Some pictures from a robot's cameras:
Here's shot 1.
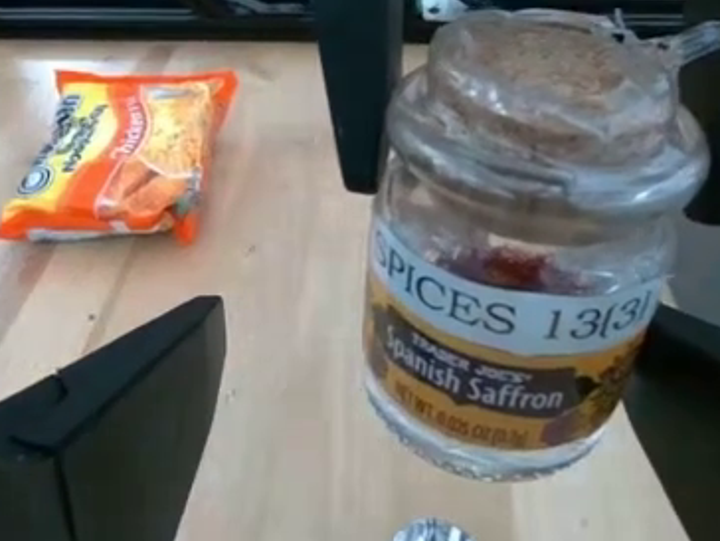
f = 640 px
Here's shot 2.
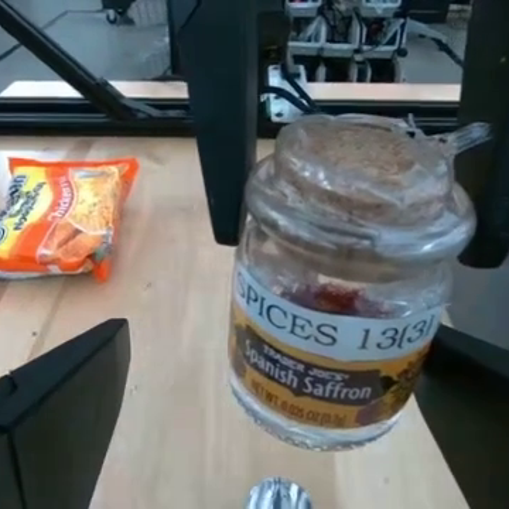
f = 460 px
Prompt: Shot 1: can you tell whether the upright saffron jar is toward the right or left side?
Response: right

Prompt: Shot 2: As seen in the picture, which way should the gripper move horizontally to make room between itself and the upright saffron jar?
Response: left

